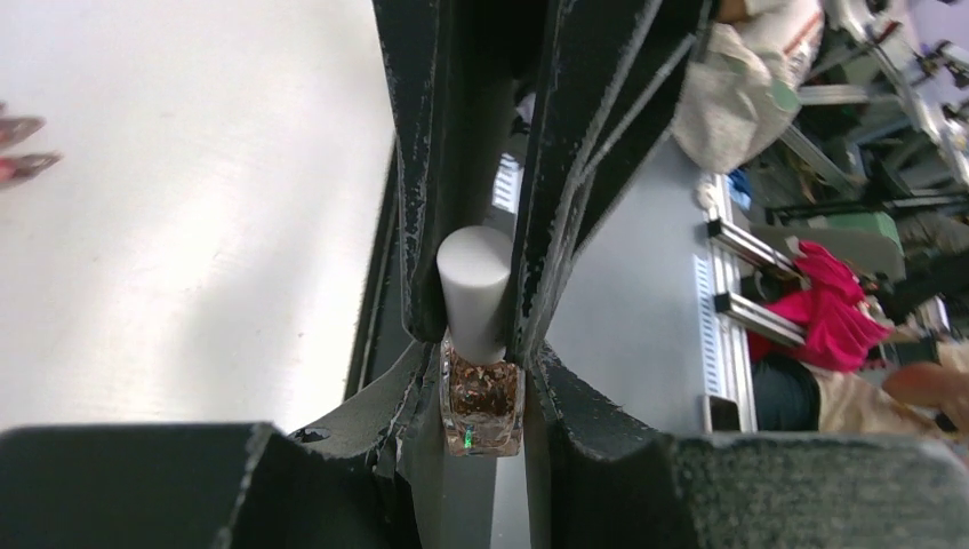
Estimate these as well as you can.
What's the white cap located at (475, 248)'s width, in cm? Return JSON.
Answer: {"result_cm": 1.2}
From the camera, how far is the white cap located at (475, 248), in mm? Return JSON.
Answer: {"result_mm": 100}
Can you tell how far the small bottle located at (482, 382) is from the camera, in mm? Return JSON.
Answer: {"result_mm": 118}
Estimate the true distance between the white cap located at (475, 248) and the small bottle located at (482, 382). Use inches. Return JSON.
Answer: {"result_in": 1.4}
